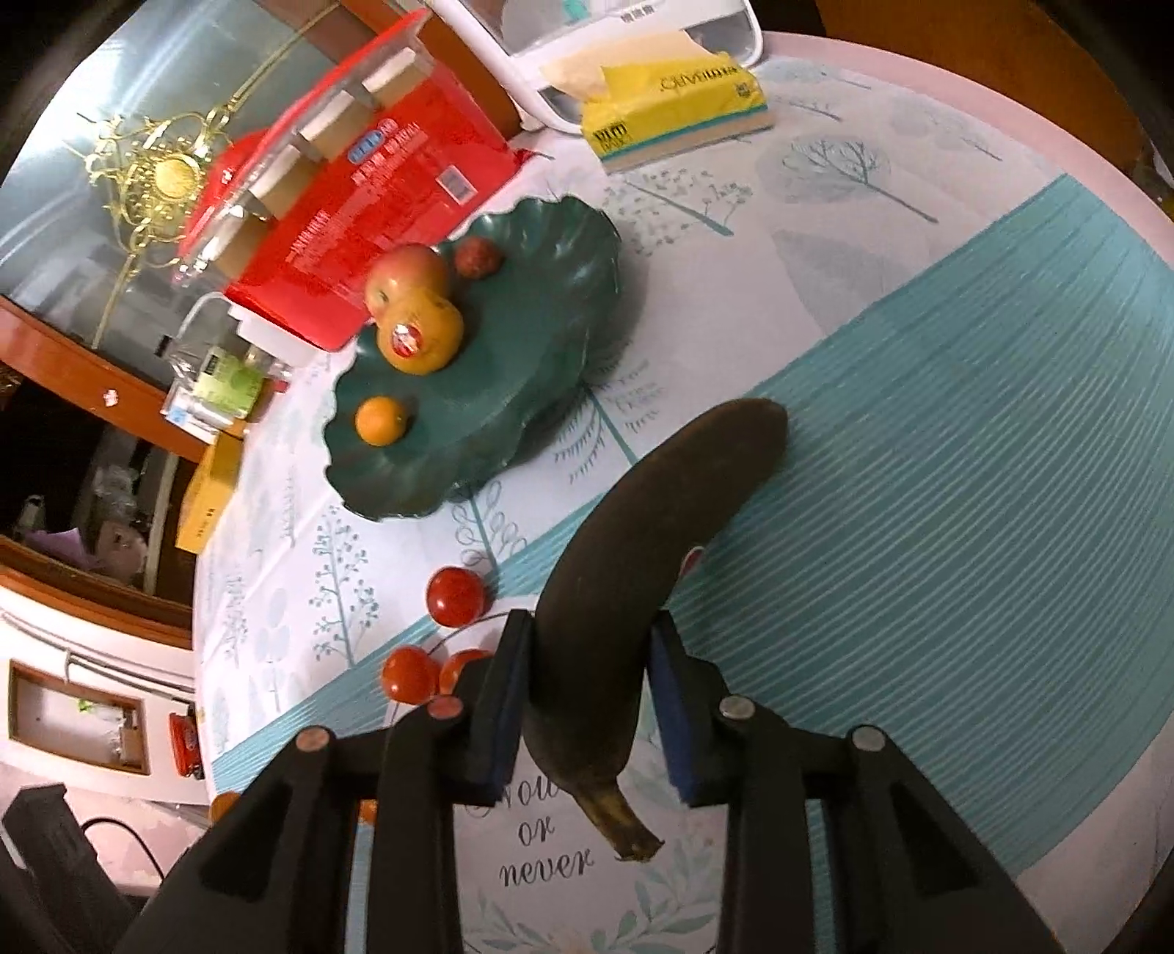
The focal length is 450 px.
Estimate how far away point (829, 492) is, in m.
0.144
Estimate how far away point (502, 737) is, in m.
0.070
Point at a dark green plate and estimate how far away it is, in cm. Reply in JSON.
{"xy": [532, 319], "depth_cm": 24.6}
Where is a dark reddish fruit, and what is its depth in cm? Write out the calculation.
Pixel: (454, 594)
Opposite edges: (455, 566), (455, 627)
Apparent size = 627 - 566 = 61 px
Real size ≈ 2.7 cm
Distance from the camera = focal length * real size / apparent size = 450 * 2.7 / 61 = 19.9 cm
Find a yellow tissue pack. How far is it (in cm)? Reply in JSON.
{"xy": [646, 124], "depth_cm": 22.9}
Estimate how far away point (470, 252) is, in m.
0.269
